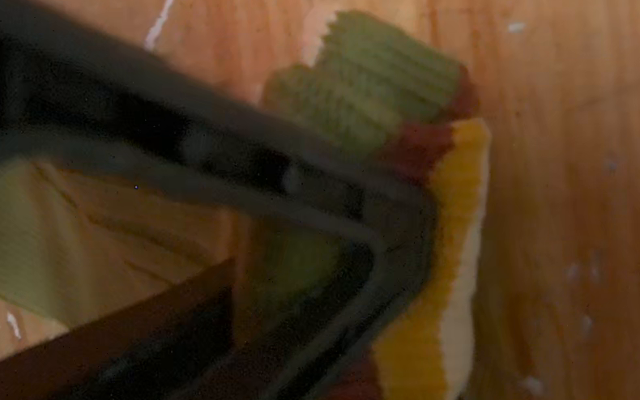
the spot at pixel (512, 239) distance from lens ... 9.5 cm
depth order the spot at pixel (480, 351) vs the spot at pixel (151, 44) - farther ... The spot at pixel (151, 44)
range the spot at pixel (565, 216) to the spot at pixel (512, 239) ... 1.1 cm
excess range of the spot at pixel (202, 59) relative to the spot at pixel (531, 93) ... 5.0 cm
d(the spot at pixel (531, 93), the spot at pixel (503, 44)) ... 0.9 cm
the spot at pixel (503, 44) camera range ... 8.6 cm
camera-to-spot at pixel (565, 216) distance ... 8.7 cm
